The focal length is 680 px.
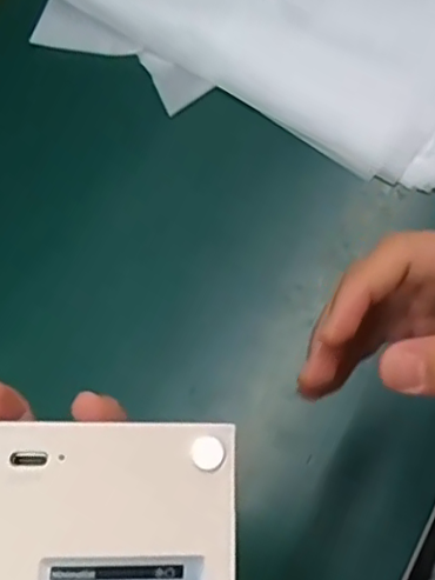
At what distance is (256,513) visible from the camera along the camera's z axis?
1.313ft

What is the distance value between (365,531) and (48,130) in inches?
13.96

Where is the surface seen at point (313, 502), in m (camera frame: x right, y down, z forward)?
(0.055, 0.120, 0.392)

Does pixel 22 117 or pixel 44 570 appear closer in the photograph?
pixel 44 570

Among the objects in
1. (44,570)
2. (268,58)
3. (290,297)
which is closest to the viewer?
(44,570)

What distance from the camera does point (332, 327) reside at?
23.4 cm

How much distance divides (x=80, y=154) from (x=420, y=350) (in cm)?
35.4

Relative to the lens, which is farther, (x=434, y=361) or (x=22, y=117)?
(x=22, y=117)

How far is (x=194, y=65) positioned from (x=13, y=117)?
0.144 meters

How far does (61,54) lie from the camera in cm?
50.2

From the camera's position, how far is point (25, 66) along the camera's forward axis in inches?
19.81

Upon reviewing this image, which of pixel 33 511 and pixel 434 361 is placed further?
pixel 434 361

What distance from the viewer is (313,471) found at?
392mm

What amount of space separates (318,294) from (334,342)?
18.7 cm

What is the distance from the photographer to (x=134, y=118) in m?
0.489

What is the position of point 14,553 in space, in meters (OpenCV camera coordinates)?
(-0.051, 0.066, 0.177)

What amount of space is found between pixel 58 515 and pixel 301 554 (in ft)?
0.811

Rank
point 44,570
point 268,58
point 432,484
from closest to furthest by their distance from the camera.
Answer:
point 44,570, point 432,484, point 268,58

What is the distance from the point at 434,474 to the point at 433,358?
6.52 inches

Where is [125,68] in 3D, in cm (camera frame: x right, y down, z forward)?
(-6.8, -16.4, 49.6)

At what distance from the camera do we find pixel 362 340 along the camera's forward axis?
0.276 metres

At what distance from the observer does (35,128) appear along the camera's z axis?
0.515 meters

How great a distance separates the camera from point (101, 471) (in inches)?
7.21
